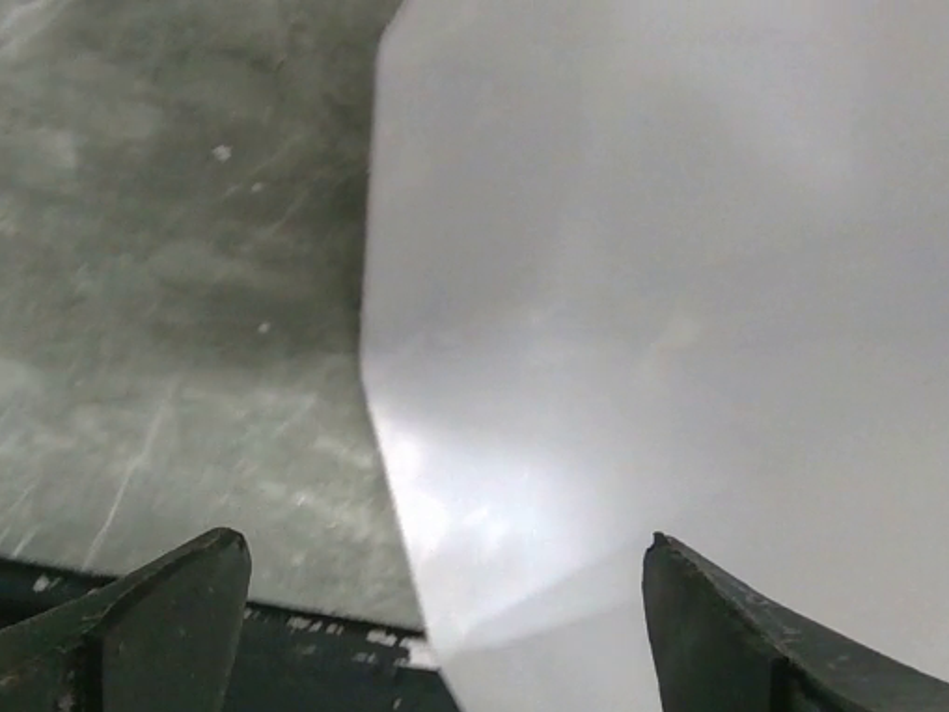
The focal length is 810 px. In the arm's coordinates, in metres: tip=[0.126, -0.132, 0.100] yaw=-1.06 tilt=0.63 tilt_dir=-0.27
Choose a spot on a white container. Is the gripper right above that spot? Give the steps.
White container: pixel (815, 308)
Going straight down, the gripper lands at: (301, 383)
Gap right in the image ≈ 0.193 m
Gap up in the image ≈ 0.000 m
Image right, in the arm's axes = (cos(yaw), sin(yaw)) = (cos(-1.06), sin(-1.06)) = (0.489, -0.872)
Image up, in the arm's axes = (-sin(yaw), cos(yaw)) = (0.872, 0.489)
Move = gap right × image right + gap up × image up = 0.193 × (0.489, -0.872) + 0.000 × (0.872, 0.489) = (0.094, -0.168) m
New position = tip + move = (0.126, -0.132) + (0.094, -0.168) = (0.220, -0.300) m
Distance to move = √(0.094² + (-0.168)²) = 0.193 m
Lined up (within 0.02 m)? 0.193 ≥ 0.02, so no
